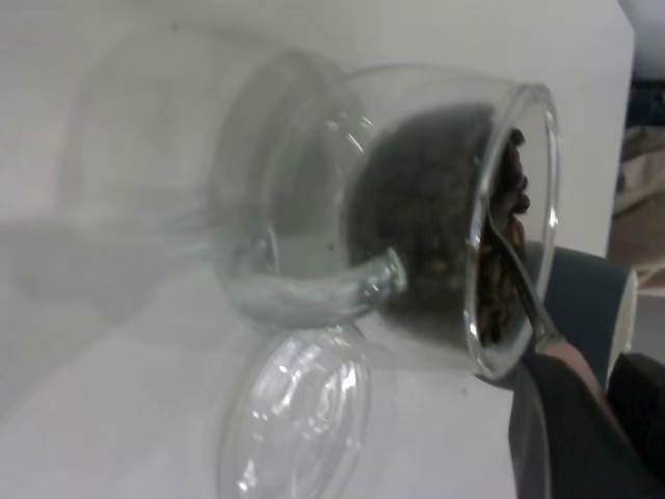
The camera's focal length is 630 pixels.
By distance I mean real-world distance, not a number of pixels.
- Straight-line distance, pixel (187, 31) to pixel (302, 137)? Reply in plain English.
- Best guess: 5.8 cm.
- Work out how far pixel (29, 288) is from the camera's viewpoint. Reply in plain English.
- About 14.6 cm from the camera.
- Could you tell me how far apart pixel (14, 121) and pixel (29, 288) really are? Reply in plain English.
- About 3.7 cm.
